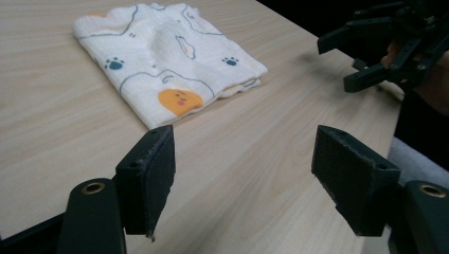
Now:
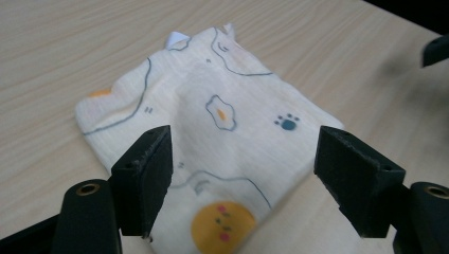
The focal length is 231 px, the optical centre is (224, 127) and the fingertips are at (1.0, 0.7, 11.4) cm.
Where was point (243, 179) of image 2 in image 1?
[197, 80]
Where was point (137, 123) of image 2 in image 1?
[123, 39]
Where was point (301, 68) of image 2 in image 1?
[244, 44]
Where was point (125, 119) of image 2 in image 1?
[115, 34]
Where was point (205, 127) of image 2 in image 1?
[173, 46]
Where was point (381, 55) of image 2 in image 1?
[300, 51]
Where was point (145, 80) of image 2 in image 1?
[133, 15]
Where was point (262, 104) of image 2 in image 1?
[214, 49]
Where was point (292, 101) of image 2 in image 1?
[235, 50]
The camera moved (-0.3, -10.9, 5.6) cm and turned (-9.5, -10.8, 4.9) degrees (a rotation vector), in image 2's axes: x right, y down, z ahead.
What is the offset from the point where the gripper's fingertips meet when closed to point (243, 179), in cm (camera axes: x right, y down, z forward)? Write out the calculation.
Same point in image 1: (197, 80)
Lens distortion: small
Corrected for the turn = (197, 80) rotated by (9.5, 10.8, -4.9) degrees = (235, 39)
Disparity in y = 39 - 179 = -140 px
Pixels from centre = 39 - 127 = -88 px
Depth = (focal length * move down - pixels from centre * move ahead) / disparity = (231 * (-10.9) - (-88) * 5.6) / (-140) = (-2517.9 - (-492.8)) / (-140) = -2025.1 / (-140) = 14.5 cm
Right of the camera = (x - centre x) * depth / focal length = (243 - 224) * 14.5 / 231 = 1.2 cm
Down from the camera = (y - centre y) * depth / focal length = (179 - 127) * 14.5 / 231 = 3.3 cm
Offset = (right, down, depth) - fingertips = (1.2, 3.3, 14.5) - (1.0, 0.7, 11.4) = (0.2, 2.6, 3.1) cm
Would the fingertips close on that exact spot? no
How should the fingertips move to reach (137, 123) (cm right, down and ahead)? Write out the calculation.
Same point in image 1: (123, 39)
Lens distortion: small
Corrected for the turn = (123, 39) rotated by (9.5, 10.8, -4.9) degrees = (157, 7)
Disparity in y = 7 - 123 = -116 px
Pixels from centre = 7 - 127 = -120 px
Depth = (focal length * move down - pixels from centre * move ahead) / disparity = (231 * (-10.9) - (-120) * 5.6) / (-116) = (-2517.9 - (-672)) / (-116) = -1845.9 / (-116) = 15.9 cm
Right of the camera = (x - centre x) * depth / focal length = (137 - 224) * 15.9 / 231 = -6.0 cm
Down from the camera = (y - centre y) * depth / focal length = (123 - 127) * 15.9 / 231 = -0.3 cm
Offset = (right, down, depth) - fingertips = (-6.0, -0.3, 15.9) - (1.0, 0.7, 11.4) = (-7.0, -1.0, 4.5) cm
Would the fingertips close on that exact spot? no
